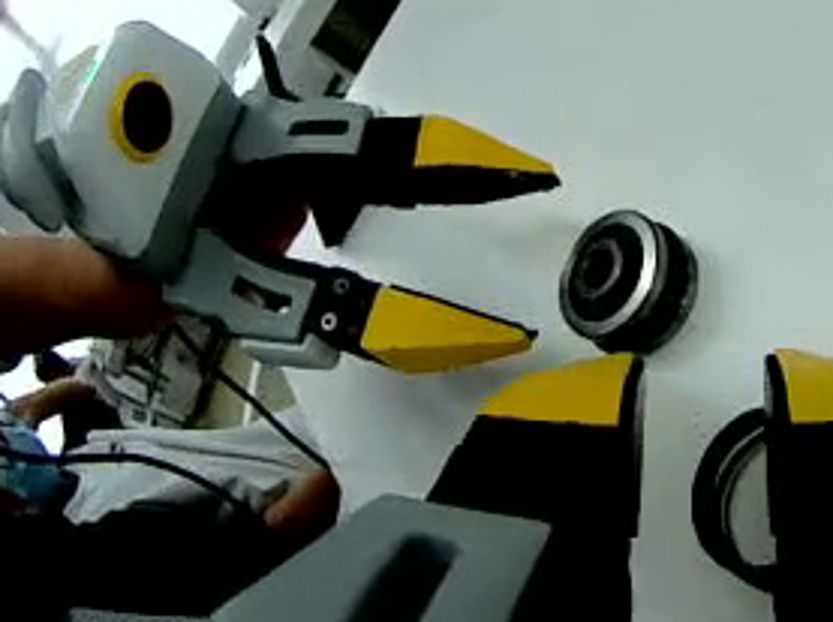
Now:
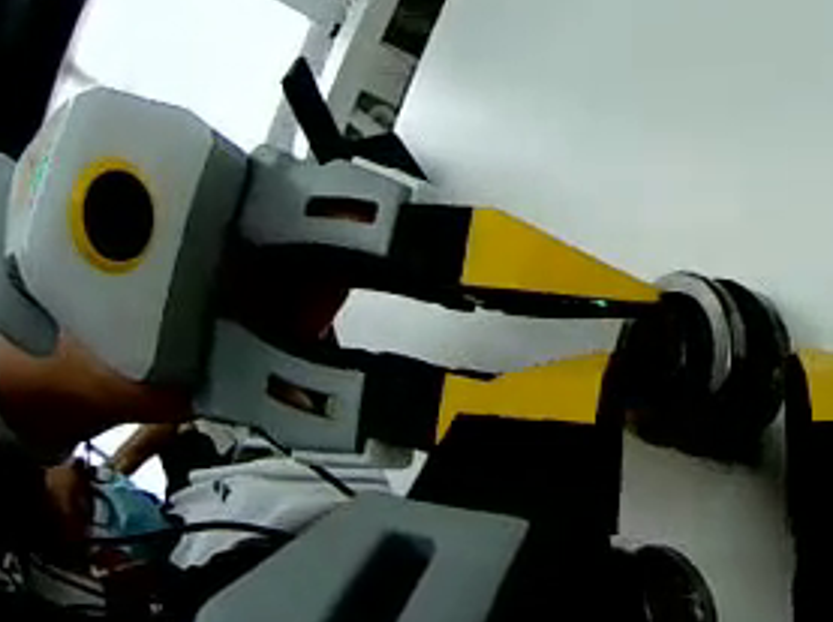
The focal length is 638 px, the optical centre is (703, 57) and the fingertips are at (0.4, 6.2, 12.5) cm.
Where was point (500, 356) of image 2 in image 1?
[430, 273]
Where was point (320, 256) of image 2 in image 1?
[297, 168]
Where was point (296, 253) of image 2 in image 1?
[275, 168]
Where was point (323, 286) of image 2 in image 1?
[291, 205]
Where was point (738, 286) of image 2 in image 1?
[675, 236]
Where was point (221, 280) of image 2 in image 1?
[211, 190]
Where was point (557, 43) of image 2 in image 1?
[521, 52]
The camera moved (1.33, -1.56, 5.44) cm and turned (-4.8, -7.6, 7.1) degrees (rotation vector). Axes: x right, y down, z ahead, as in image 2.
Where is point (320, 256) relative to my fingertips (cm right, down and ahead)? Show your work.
Same point in image 1: (297, 168)
Lens distortion: too large to triangulate
Estimated depth ≈ 14.5 cm
Right of the camera ≈ -10.4 cm
Down from the camera ≈ 5.4 cm
From the fingertips = (right, down, depth) − fingertips = (-10.4, 5.4, 14.5) − (0.4, 6.2, 12.5) = (-10.8, -0.8, 2.0) cm
Between the fingers? no
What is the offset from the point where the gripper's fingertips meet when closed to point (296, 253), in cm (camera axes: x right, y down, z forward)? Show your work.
Same point in image 1: (275, 168)
Lens distortion: too large to triangulate
Estimated depth ≈ 14.3 cm
Right of the camera ≈ -11.2 cm
Down from the camera ≈ 5.4 cm
From the fingertips = (right, down, depth) − fingertips = (-11.2, 5.4, 14.3) − (0.4, 6.2, 12.5) = (-11.6, -0.8, 1.8) cm
Between the fingers? no
